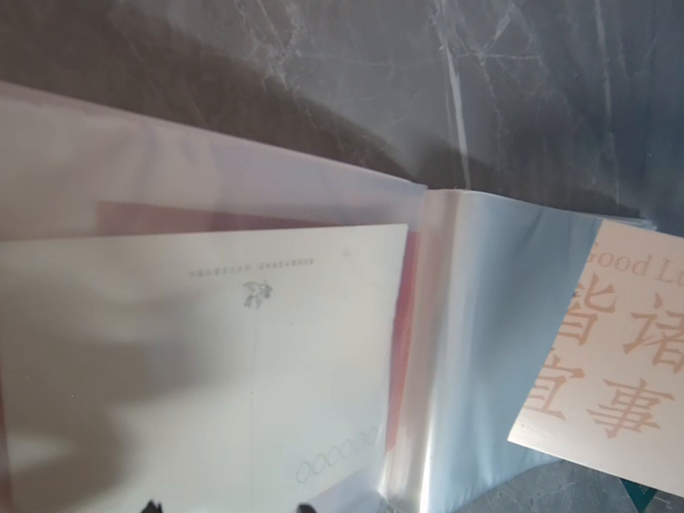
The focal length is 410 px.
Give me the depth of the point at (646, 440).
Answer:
approx. 19.3 cm
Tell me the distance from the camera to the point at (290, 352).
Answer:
approx. 13.5 cm
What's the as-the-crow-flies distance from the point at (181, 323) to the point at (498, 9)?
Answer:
approx. 20.7 cm
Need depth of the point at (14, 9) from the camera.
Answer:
approx. 10.0 cm
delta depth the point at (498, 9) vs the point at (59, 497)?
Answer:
approx. 14.3 cm
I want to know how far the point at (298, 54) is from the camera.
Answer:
approx. 16.1 cm
